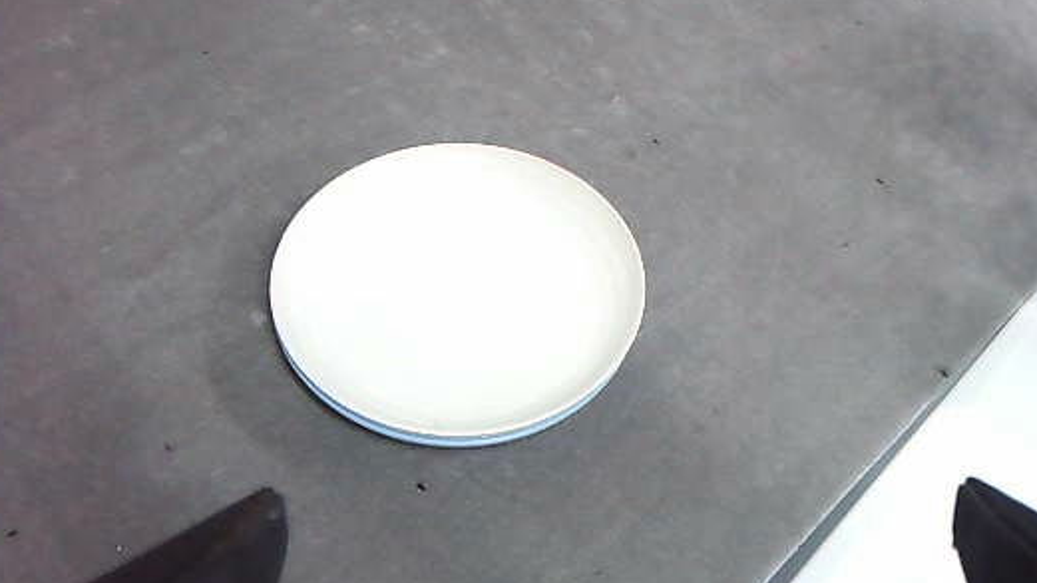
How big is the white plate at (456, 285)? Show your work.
Actual span: about 20.5 cm
Edges: (271, 294), (643, 294)
Apparent span = 643 - 271 = 372 px
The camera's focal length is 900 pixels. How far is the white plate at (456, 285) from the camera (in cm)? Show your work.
Depth = focal length * actual span / apparent span = 900 * 20.5 / 372 = 49.6 cm
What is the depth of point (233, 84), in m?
0.601
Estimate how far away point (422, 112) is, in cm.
61.6
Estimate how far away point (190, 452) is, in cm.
44.8
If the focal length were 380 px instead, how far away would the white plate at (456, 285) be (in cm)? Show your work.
Depth = focal length * actual span / apparent span = 380 * 20.5 / 372 = 20.9 cm
